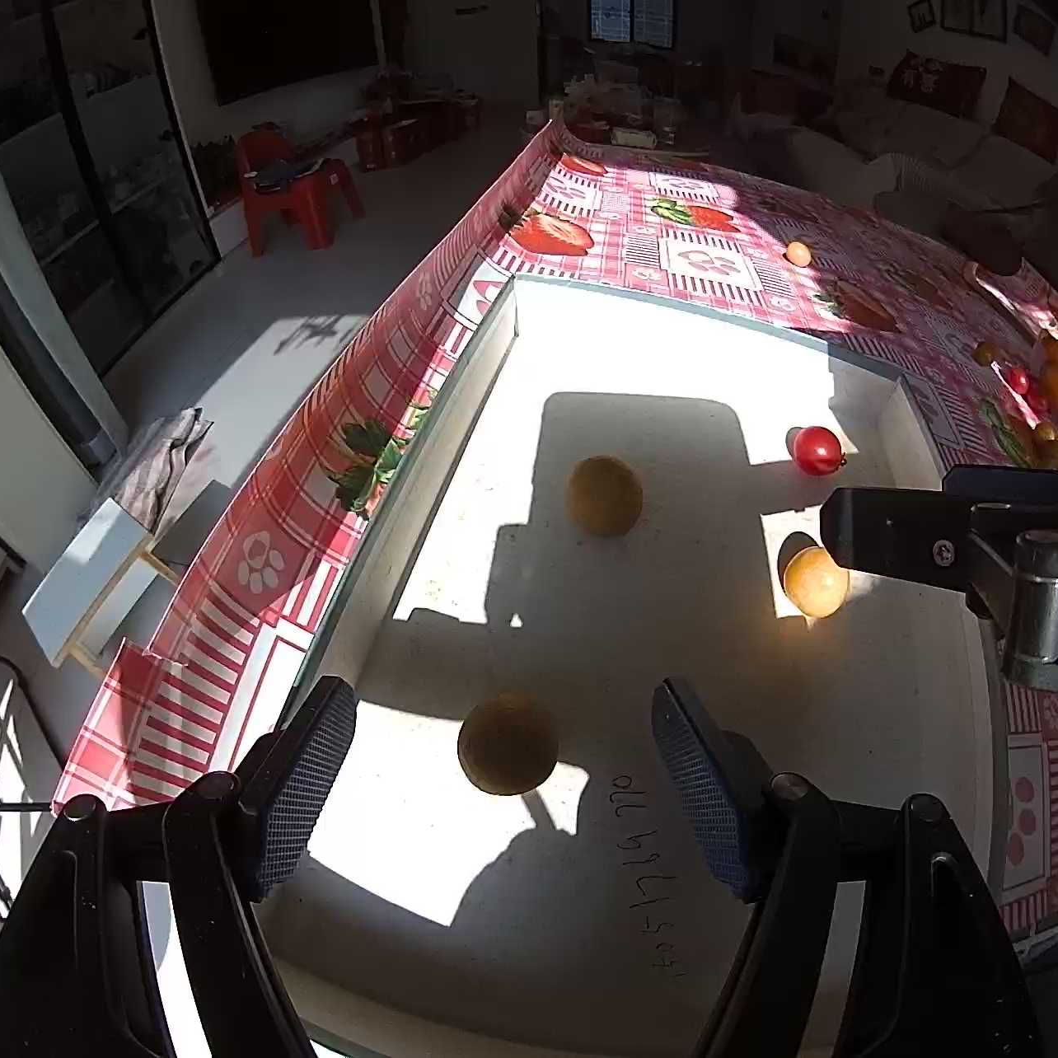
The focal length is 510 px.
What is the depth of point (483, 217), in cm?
26.8
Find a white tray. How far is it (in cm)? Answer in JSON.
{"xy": [482, 375], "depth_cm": 20.8}
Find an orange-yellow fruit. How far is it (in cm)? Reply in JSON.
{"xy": [816, 581], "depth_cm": 14.1}
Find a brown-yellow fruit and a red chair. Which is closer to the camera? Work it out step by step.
Brown-yellow fruit: at (508, 746), depth ≈ 11.9 cm
Red chair: at (301, 185), depth ≈ 138.8 cm
Compare the depths: 11.9 < 138.8
Closer: brown-yellow fruit
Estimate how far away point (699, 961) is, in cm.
9.6
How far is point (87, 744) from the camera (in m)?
0.09
